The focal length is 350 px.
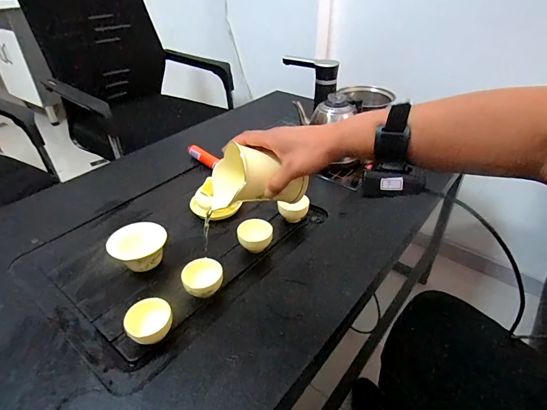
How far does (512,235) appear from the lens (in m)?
1.080

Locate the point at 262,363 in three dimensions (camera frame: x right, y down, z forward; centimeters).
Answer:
(-1.4, 20.5, 45.6)

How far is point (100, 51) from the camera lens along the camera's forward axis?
4.578 ft

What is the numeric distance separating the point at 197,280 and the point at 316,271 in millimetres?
196

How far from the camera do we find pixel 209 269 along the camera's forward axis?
0.530m

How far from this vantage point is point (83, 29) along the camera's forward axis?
1.334 m

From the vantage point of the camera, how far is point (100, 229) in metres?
0.675

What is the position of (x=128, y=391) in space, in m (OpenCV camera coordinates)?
(-0.175, 0.224, 0.423)

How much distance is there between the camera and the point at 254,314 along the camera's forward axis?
20.35 inches

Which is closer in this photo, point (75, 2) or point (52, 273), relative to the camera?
point (52, 273)

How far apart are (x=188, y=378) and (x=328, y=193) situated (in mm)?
440

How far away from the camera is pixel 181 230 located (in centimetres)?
66.9

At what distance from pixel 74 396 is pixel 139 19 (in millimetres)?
1414

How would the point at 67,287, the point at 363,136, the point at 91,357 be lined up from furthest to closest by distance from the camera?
the point at 67,287
the point at 91,357
the point at 363,136

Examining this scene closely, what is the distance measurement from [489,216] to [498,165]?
83.7cm

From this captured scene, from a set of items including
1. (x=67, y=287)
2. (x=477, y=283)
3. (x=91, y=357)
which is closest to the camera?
(x=91, y=357)

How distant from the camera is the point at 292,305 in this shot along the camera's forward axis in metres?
0.534

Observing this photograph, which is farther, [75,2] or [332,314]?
[75,2]

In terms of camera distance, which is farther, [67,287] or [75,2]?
[75,2]

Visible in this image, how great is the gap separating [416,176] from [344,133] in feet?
0.315

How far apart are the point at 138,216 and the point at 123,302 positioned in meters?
0.228

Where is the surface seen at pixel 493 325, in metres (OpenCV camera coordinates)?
(0.368, 0.202, 0.590)

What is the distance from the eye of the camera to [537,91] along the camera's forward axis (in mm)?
329
